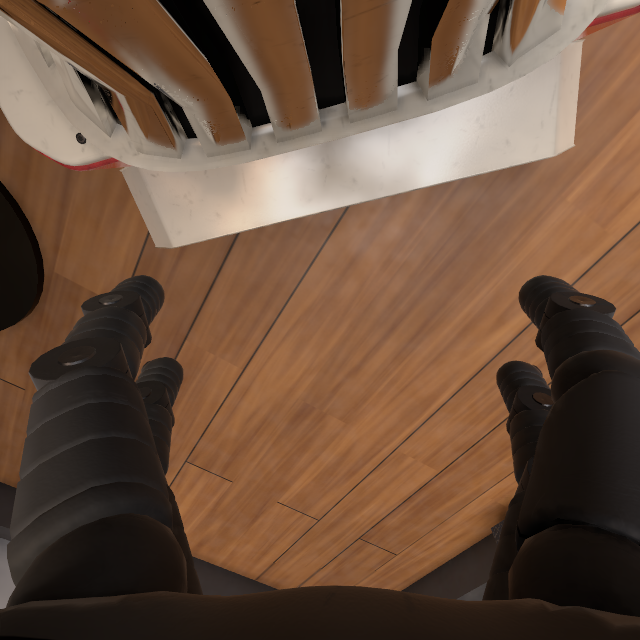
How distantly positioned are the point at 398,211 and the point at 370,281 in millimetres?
124

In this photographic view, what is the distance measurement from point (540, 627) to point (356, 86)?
0.779 ft

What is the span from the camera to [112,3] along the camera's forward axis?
9.1cm

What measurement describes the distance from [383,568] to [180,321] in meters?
0.929

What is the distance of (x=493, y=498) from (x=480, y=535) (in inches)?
6.00

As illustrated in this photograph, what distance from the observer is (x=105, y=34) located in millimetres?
106

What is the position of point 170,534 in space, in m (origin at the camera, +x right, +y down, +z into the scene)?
(-0.020, 0.029, 0.046)

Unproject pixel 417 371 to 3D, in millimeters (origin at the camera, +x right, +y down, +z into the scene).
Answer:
(193, 102, 671)

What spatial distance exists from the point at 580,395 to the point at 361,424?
716mm

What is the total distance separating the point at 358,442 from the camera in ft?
2.526

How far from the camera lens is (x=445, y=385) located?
68.2 centimetres

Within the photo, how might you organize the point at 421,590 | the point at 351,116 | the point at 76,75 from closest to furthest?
the point at 76,75, the point at 351,116, the point at 421,590

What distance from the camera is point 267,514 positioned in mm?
915

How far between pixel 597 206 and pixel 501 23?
17.42 inches

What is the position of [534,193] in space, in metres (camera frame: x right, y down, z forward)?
(0.323, -0.190, 0.509)

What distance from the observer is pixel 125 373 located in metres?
0.076

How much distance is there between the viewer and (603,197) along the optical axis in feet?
1.659

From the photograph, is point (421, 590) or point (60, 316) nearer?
point (60, 316)

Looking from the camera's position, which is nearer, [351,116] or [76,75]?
[76,75]

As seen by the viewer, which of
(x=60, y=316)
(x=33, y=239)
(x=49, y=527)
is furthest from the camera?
(x=60, y=316)

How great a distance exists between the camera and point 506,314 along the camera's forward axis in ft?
1.977

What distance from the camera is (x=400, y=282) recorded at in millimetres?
588

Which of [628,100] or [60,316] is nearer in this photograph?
[628,100]
